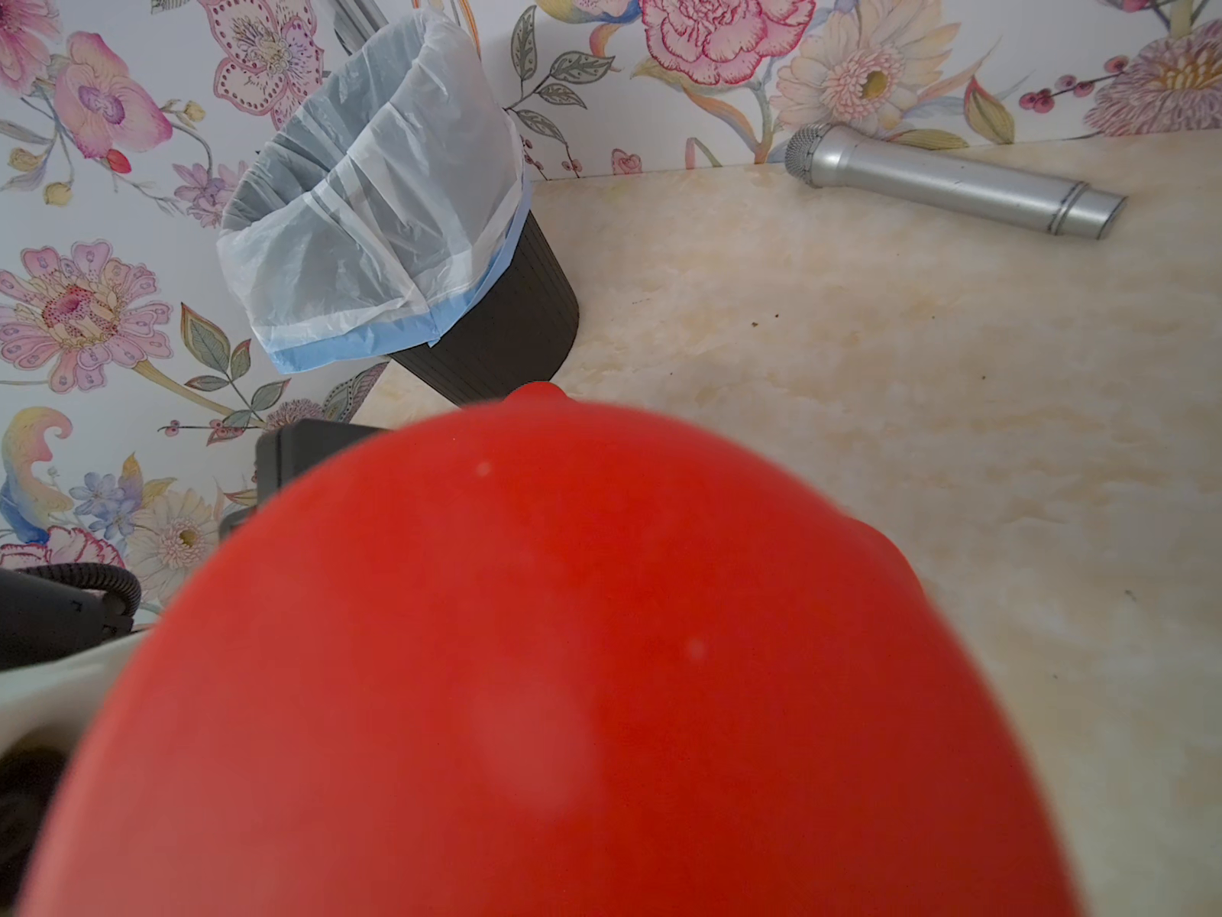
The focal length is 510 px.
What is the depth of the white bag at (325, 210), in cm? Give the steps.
Physical size ≈ 23.2 cm
Edge pixels: (220, 263), (510, 119)
Size in pixels = √((510 − 220)² + (263 − 119)²) = 324 px
Distance = focal length × physical size ÷ size in pixels = 510 × 23.2 ÷ 324 = 36.5 cm
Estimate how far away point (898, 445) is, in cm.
33.9
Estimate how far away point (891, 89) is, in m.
0.408
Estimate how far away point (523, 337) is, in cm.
48.9
